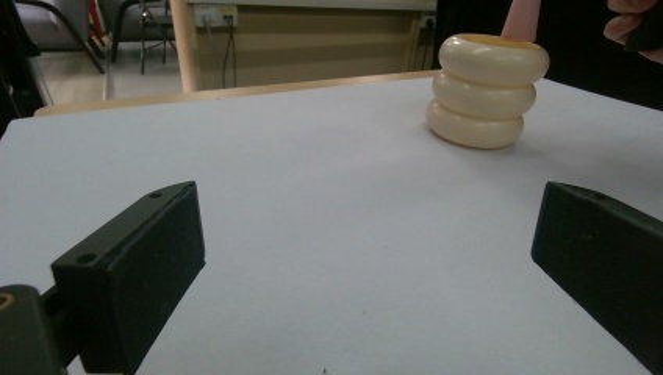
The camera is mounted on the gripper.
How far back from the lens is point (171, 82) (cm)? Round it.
265cm from the camera.
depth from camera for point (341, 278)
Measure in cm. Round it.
I'd say 19cm.
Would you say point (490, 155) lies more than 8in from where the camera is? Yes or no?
Yes
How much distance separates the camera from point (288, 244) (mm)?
It's 212mm away.
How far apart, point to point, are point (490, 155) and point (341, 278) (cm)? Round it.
Around 23cm, point to point.
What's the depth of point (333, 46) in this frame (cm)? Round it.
It's 166cm away.
